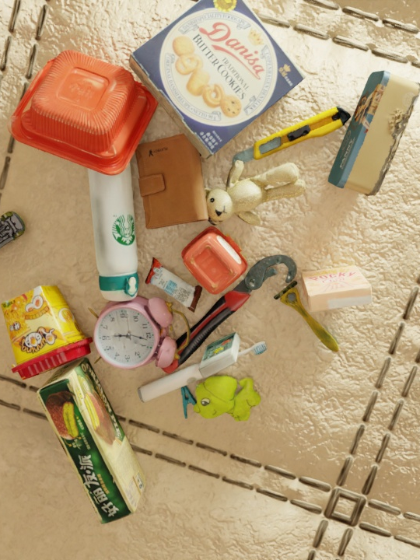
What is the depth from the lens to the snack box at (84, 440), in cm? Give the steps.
Edges: (59, 368), (131, 513)
True size across the view ≈ 25.8 cm
Size in the image = √((131 − 59)² + (513 − 368)²) = 162 px
Focal length ≈ 710 px
Depth = focal length × true size ÷ size in the image = 710 × 25.8 ÷ 162 = 113.1 cm
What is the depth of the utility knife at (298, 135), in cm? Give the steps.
Edges: (233, 160), (346, 111)
True size across the view ≈ 18.4 cm
Size in the image = √((346 − 233)² + (160 − 111)²) = 123 px
Depth = focal length × true size ÷ size in the image = 710 × 18.4 ÷ 123 = 106.2 cm
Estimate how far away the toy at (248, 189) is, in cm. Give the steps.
Edges: (205, 188), (304, 191)
True size across the view ≈ 14.7 cm
Size in the image = √((304 − 205)² + (191 − 188)²) = 99 px
Depth = focal length × true size ÷ size in the image = 710 × 14.7 ÷ 99 = 105.4 cm
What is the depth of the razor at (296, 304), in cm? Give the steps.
Edges: (278, 292), (339, 348)
True size across the view ≈ 12.8 cm
Size in the image = √((339 − 278)² + (348 − 292)²) = 83 px
Depth = focal length × true size ÷ size in the image = 710 × 12.8 ÷ 83 = 109.5 cm
